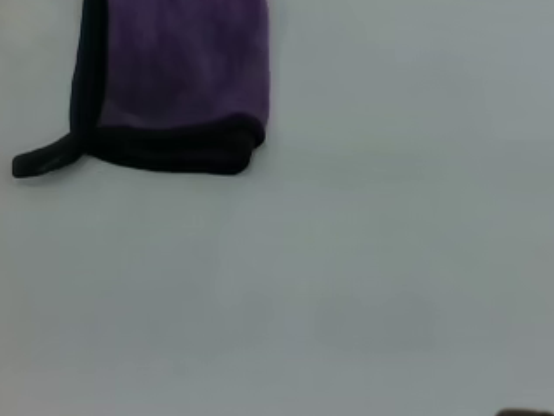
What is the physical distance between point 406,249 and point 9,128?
219 millimetres

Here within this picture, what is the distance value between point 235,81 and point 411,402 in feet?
0.634

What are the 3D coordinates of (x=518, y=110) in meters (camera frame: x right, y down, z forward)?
(0.129, -0.052, 0.569)

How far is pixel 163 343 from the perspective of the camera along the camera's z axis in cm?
50.4

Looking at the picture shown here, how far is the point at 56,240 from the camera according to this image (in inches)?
20.93

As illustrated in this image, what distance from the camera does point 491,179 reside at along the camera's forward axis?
1.798ft

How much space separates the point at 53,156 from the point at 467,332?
0.226 m

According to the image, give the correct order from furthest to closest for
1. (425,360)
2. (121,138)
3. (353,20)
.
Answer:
(353,20)
(121,138)
(425,360)

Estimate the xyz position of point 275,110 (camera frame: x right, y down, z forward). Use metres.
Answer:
(-0.001, -0.052, 0.570)

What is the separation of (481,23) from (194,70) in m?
0.165

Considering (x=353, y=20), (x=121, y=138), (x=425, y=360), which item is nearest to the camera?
(x=425, y=360)

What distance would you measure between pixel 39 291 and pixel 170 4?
0.580ft

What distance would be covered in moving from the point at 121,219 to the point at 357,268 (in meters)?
0.121

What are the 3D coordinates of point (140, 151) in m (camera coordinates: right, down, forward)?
(-0.070, -0.029, 0.548)

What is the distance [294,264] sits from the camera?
20.62 inches

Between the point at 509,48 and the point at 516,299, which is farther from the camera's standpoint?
the point at 509,48

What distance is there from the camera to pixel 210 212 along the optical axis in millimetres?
539

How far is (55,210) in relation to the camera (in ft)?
1.772

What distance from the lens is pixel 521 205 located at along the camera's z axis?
0.540 m

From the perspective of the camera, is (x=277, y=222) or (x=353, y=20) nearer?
(x=277, y=222)

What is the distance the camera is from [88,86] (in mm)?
557

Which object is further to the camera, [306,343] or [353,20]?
[353,20]

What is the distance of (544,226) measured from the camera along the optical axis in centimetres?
53.4
